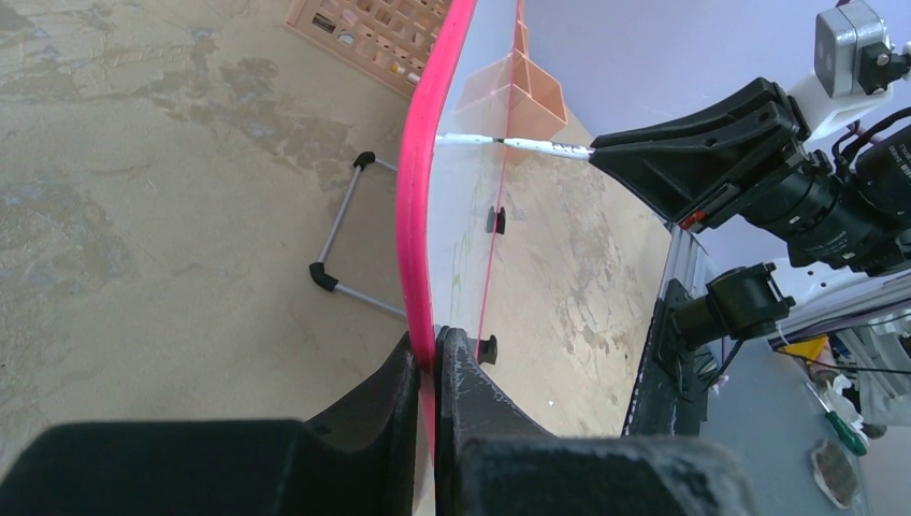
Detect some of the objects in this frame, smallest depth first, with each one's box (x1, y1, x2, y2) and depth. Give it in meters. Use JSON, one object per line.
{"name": "gray metal rod frame", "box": [309, 152, 406, 319], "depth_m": 0.355}
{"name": "orange plastic box", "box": [285, 0, 450, 97], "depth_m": 0.490}
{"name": "yellow object", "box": [783, 335, 828, 360], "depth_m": 0.937}

